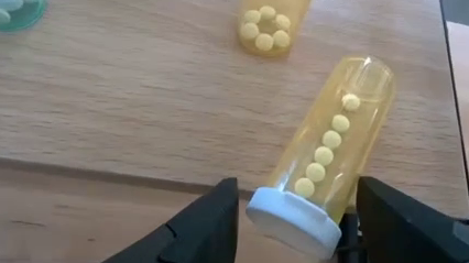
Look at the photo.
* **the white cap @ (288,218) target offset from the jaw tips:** left by 0.5 cm; down by 0.0 cm; back by 1.4 cm
